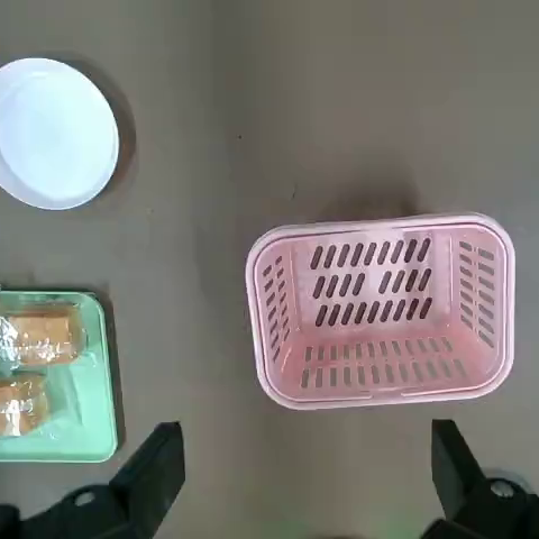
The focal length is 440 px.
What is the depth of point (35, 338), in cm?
56.7
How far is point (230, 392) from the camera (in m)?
0.638
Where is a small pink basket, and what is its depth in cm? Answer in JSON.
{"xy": [374, 311], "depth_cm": 61.2}
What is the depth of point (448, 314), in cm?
60.9
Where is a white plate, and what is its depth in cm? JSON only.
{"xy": [45, 124], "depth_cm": 56.0}
